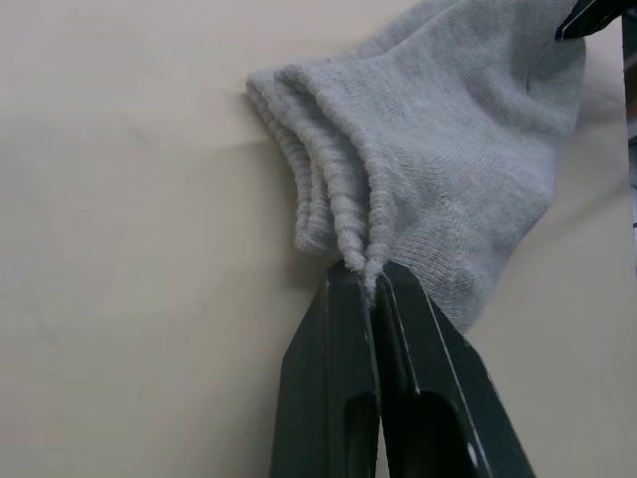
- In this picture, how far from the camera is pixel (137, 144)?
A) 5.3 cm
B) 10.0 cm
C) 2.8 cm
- B
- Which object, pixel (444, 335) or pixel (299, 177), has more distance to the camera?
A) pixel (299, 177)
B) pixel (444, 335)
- A
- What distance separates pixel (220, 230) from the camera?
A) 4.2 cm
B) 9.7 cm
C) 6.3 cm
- B
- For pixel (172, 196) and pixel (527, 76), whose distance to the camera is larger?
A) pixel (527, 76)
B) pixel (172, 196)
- A
